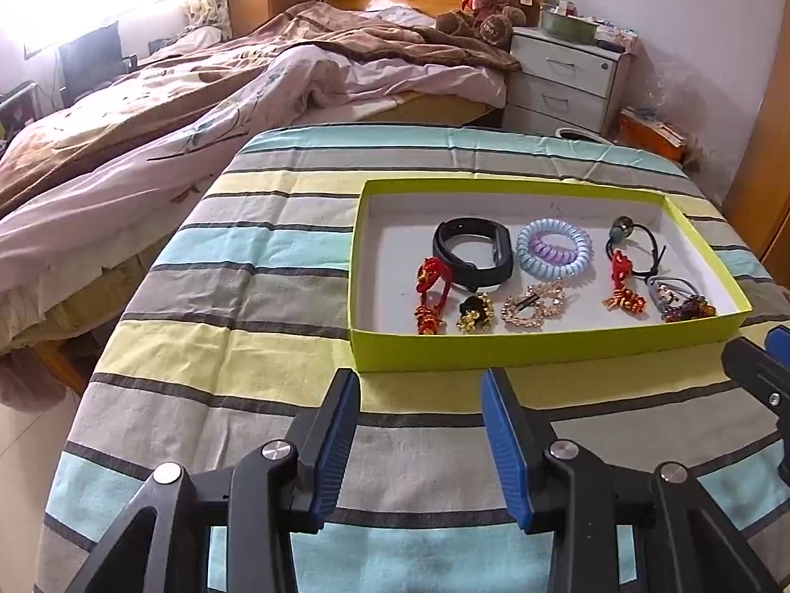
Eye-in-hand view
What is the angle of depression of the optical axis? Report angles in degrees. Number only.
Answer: 47
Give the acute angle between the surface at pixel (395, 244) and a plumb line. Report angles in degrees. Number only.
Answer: 88
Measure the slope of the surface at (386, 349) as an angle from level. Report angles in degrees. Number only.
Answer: 89
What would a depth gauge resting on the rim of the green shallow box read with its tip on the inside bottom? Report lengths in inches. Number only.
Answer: 1
